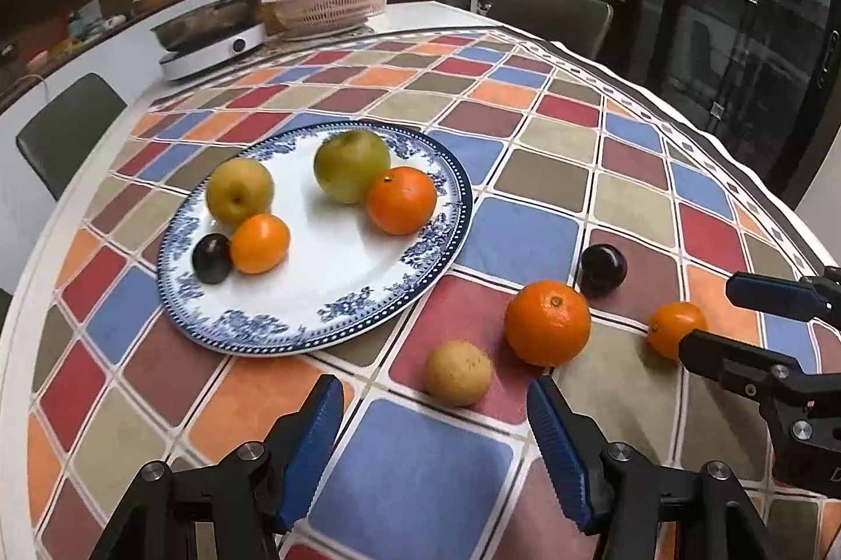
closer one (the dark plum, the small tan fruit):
the small tan fruit
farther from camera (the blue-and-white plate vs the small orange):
the blue-and-white plate
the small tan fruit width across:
0.03 m
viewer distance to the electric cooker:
0.47 m
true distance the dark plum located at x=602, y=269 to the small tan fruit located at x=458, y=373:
0.10 m
